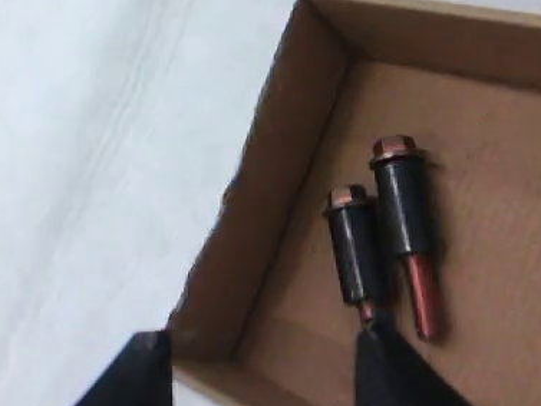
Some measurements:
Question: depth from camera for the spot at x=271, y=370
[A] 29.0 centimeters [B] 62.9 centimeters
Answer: A

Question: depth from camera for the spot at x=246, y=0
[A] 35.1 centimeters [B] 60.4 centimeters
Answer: A

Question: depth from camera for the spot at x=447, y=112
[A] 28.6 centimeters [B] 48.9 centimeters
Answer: A

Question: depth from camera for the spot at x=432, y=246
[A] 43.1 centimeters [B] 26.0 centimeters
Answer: B

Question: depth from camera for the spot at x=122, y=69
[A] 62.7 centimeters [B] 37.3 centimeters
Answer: B

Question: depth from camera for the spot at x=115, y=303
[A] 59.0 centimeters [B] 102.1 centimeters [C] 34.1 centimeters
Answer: C

